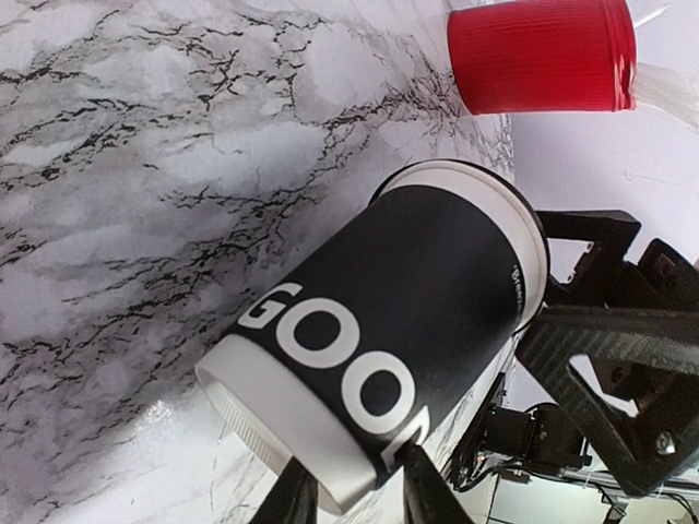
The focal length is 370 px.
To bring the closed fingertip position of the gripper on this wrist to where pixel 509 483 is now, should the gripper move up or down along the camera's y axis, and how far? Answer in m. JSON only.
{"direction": "down", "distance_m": 1.700}

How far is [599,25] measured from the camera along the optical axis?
192mm

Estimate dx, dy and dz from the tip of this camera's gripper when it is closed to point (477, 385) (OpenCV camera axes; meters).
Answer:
(0.141, 0.083, 0.309)

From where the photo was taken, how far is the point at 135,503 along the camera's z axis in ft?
0.290

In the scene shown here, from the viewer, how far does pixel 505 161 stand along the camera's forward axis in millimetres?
429

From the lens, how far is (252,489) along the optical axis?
5.14 inches

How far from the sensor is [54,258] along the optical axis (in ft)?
0.234

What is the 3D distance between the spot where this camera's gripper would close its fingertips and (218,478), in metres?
0.063

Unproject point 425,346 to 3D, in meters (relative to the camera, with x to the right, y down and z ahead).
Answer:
(0.017, 0.019, 0.088)

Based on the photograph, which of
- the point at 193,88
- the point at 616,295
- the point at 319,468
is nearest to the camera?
the point at 319,468

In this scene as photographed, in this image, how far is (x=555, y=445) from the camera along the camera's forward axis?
35.6 centimetres

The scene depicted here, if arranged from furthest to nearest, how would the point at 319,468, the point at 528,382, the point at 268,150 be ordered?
1. the point at 528,382
2. the point at 268,150
3. the point at 319,468

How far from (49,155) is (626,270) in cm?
23.2

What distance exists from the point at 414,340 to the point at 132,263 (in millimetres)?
79

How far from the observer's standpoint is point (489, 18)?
244mm

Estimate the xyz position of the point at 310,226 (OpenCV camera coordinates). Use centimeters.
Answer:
(-1.9, -1.8, 15.0)

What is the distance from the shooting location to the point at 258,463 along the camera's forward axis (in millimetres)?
133

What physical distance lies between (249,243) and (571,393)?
11.4 centimetres

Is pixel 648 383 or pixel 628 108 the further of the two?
pixel 628 108

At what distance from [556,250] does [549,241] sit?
0.74 inches

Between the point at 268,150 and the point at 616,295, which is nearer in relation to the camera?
the point at 268,150

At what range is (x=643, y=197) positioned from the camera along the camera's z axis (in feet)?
1.415

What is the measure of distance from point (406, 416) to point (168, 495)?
8.9 cm

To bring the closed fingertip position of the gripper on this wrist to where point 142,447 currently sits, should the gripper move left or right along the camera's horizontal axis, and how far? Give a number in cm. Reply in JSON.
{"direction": "left", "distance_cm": 6.8}

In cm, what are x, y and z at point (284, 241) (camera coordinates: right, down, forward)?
(-2.7, -1.1, 13.9)

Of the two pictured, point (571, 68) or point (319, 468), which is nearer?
point (319, 468)
